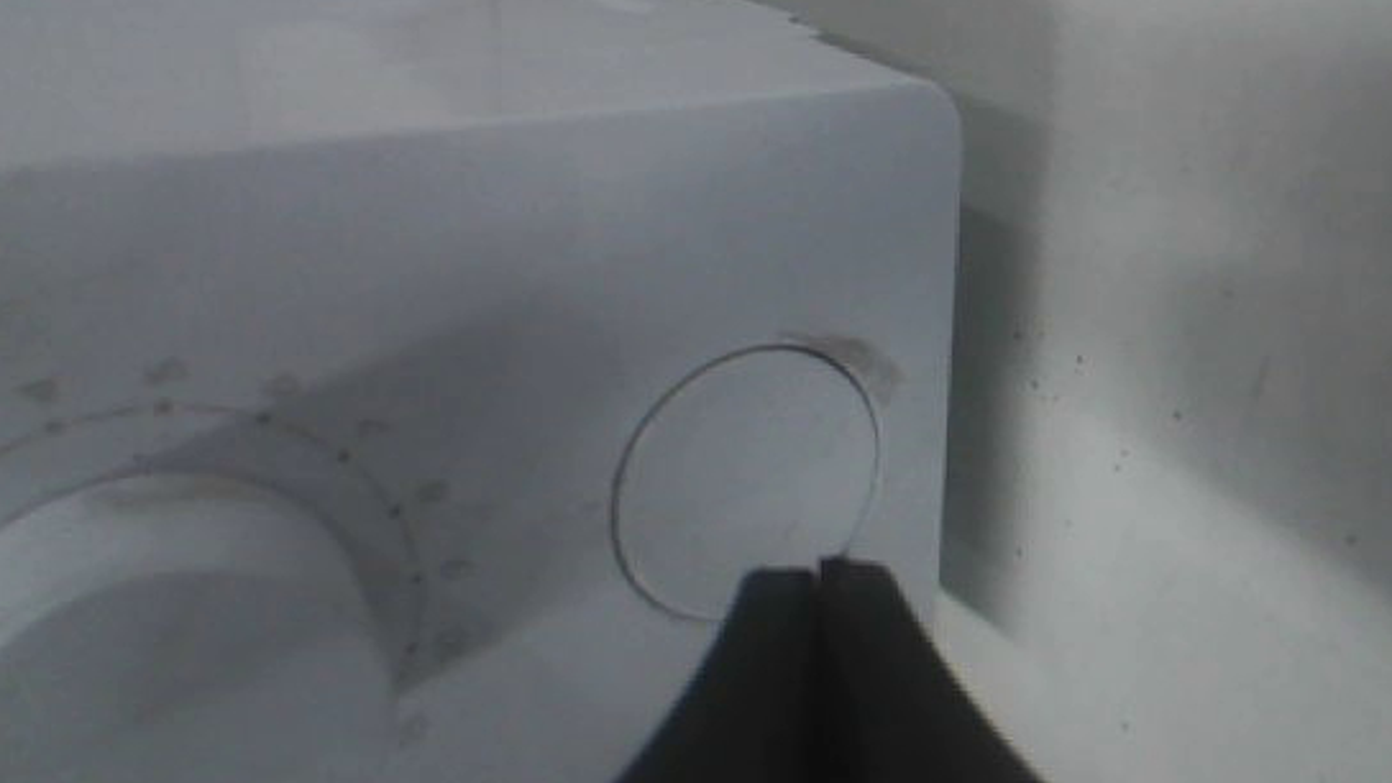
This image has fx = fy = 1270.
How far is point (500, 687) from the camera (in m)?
0.149
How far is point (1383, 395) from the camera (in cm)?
13.0
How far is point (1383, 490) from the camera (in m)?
0.132
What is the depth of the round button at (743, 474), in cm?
16.1
